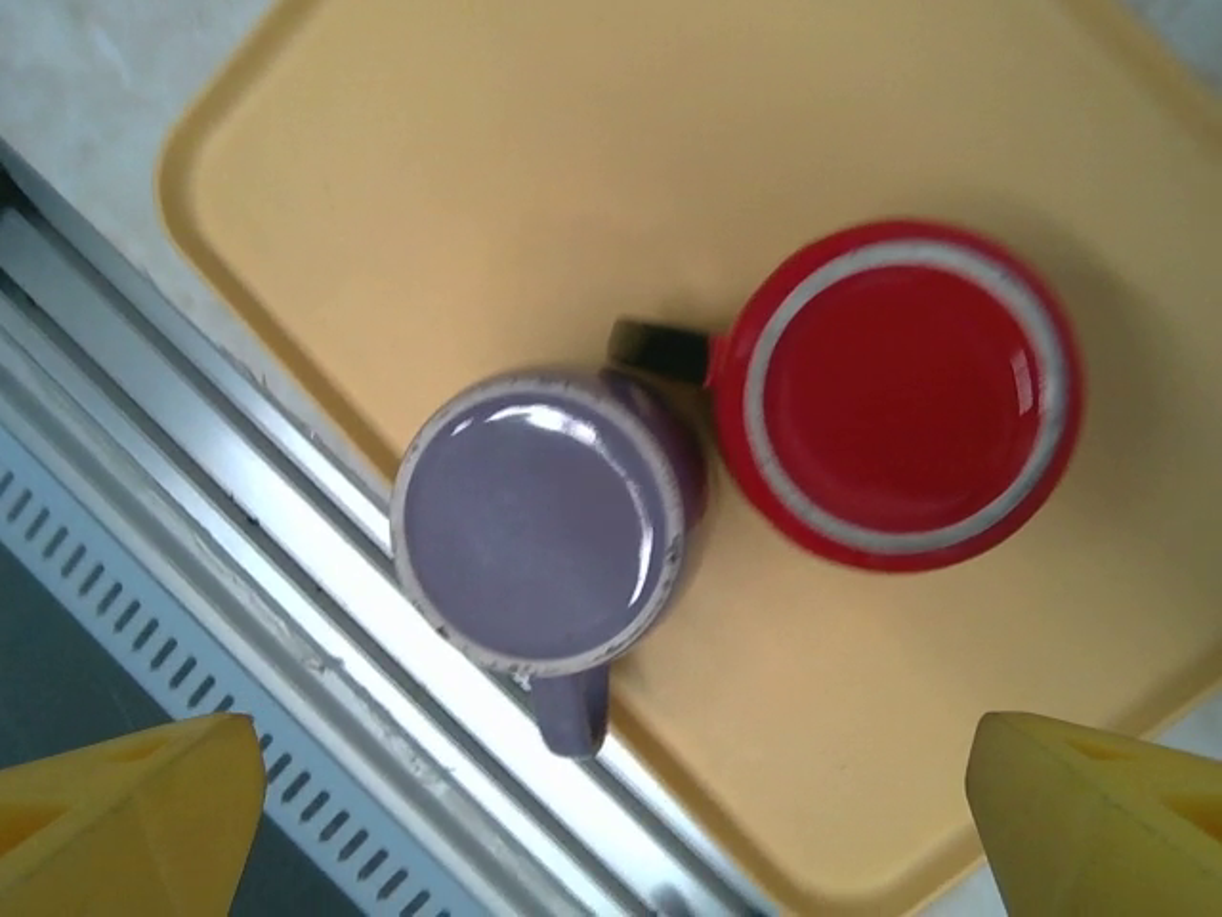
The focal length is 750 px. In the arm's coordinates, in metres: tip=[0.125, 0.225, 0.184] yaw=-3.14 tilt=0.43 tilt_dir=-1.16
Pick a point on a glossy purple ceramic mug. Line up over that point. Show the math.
Glossy purple ceramic mug: at (541, 520)
Going straight down, the gripper lands at: (679, 596)
Offset right in the image ~ -0.034 m
Offset up in the image ~ 0.017 m
Image right, in the arm's axes = (cos(yaw), sin(yaw)) = (cos(-3.14), sin(-3.14)) = (-1.000, -0.002)
Image up, in the arm's axes = (-sin(yaw), cos(yaw)) = (0.002, -1.000)
Move = offset right * image right + offset up * image up = -0.034 * (-1.000, -0.002) + 0.017 * (0.002, -1.000) = (0.034, -0.017) m
New position = tip + move = (0.125, 0.225) + (0.034, -0.017) = (0.159, 0.208) m
Distance to move = sqrt(0.034**2 + (-0.017)**2) = 0.038 m
Already lined up (within 0.02 m)? 0.038 >= 0.02, so no
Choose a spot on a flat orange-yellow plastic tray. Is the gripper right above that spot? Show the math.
Flat orange-yellow plastic tray: at (478, 172)
Going straight down, the gripper lands at: (679, 596)
Offset right in the image ~ -0.078 m
Offset up in the image ~ 0.128 m
Image right, in the arm's axes = (cos(yaw), sin(yaw)) = (cos(-3.14), sin(-3.14)) = (-1.000, -0.002)
Image up, in the arm's axes = (-sin(yaw), cos(yaw)) = (0.002, -1.000)
Move = offset right * image right + offset up * image up = -0.078 * (-1.000, -0.002) + 0.128 * (0.002, -1.000) = (0.078, -0.128) m
New position = tip + move = (0.125, 0.225) + (0.078, -0.128) = (0.203, 0.097) m
Distance to move = sqrt(0.078**2 + (-0.128)**2) = 0.150 m
Lined up (within 0.02 m)? 0.150 >= 0.02, so no
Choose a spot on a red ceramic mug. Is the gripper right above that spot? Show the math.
Red ceramic mug: at (894, 392)
Going straight down, the gripper lands at: (679, 596)
Offset right in the image ~ 0.048 m
Offset up in the image ~ 0.047 m
Image right, in the arm's axes = (cos(yaw), sin(yaw)) = (cos(-3.14), sin(-3.14)) = (-1.000, -0.002)
Image up, in the arm's axes = (-sin(yaw), cos(yaw)) = (0.002, -1.000)
Move = offset right * image right + offset up * image up = 0.048 * (-1.000, -0.002) + 0.047 * (0.002, -1.000) = (-0.048, -0.047) m
New position = tip + move = (0.125, 0.225) + (-0.048, -0.047) = (0.077, 0.178) m
Distance to move = sqrt((-0.048)**2 + (-0.047)**2) = 0.067 m
Lined up (within 0.02 m)? 0.067 >= 0.02, so no
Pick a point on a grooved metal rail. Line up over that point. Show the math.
Grooved metal rail: at (230, 554)
Going straight down, the gripper lands at: (679, 596)
Offset right in the image ~ -0.184 m
Offset up in the image ~ -0.010 m, after correcting for the viewing angle (in raw pixels, the point is above the landing spot)
Image right, in the arm's axes = (cos(yaw), sin(yaw)) = (cos(-3.14), sin(-3.14)) = (-1.000, -0.002)
Image up, in the arm's axes = (-sin(yaw), cos(yaw)) = (0.002, -1.000)
Move = offset right * image right + offset up * image up = -0.184 * (-1.000, -0.002) + (-0.010) * (0.002, -1.000) = (0.184, 0.010) m
New position = tip + move = (0.125, 0.225) + (0.184, 0.010) = (0.309, 0.235) m
Distance to move = sqrt(0.184**2 + 0.010**2) = 0.184 m
Already lined up (within 0.02 m)? 0.184 >= 0.02, so no
